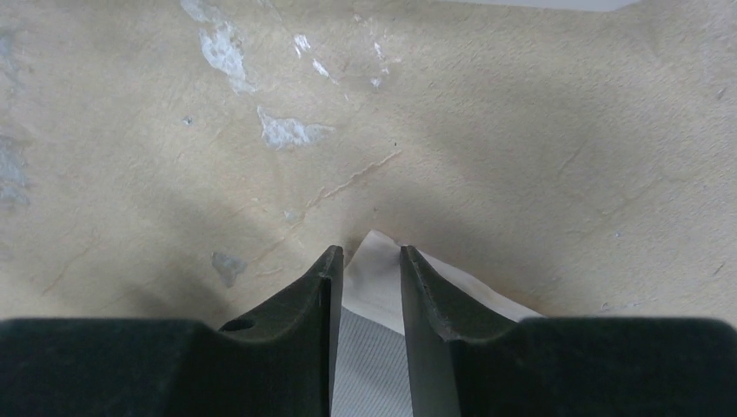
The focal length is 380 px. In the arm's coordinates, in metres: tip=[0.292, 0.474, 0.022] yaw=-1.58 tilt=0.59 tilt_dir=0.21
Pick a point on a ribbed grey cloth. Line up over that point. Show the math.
Ribbed grey cloth: at (372, 377)
Where the gripper would land: (374, 245)
Error right in the image ~ -0.001 m
Error up in the image ~ -0.069 m
Image right, in the arm's axes = (cos(yaw), sin(yaw)) = (cos(-1.58), sin(-1.58)) = (-0.009, -1.000)
Image up, in the arm's axes = (-sin(yaw), cos(yaw)) = (1.000, -0.009)
Move = error right * image right + error up * image up = -0.001 * (-0.009, -1.000) + (-0.069) * (1.000, -0.009) = (-0.069, 0.002) m
New position = tip + move = (0.292, 0.474) + (-0.069, 0.002) = (0.223, 0.476) m
Distance to move = sqrt((-0.069)**2 + 0.002**2) = 0.069 m
Lined up before moving (within 0.02 m)? 0.069 >= 0.02, so no
